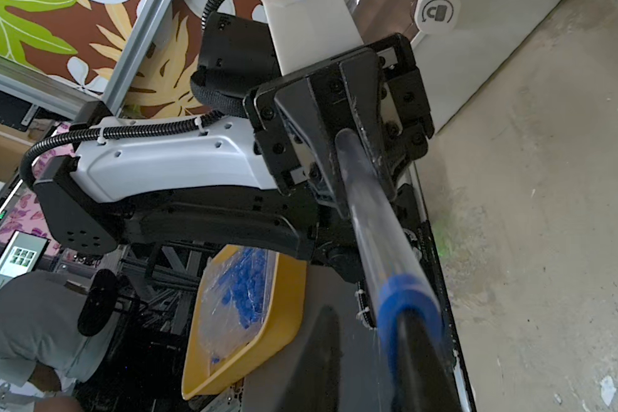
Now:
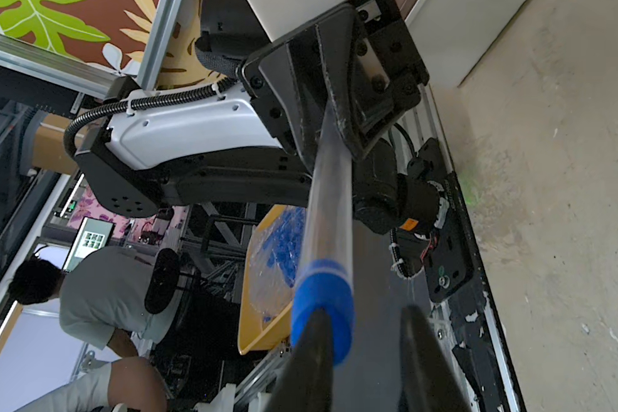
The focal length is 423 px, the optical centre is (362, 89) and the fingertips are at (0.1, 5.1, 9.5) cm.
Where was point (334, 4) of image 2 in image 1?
[354, 45]
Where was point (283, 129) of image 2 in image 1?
[285, 166]
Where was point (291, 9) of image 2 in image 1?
[310, 44]
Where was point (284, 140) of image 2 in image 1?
[281, 178]
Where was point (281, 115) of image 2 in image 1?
[286, 150]
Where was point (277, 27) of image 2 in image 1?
[292, 61]
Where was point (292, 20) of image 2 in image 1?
[309, 56]
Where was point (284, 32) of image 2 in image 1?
[298, 66]
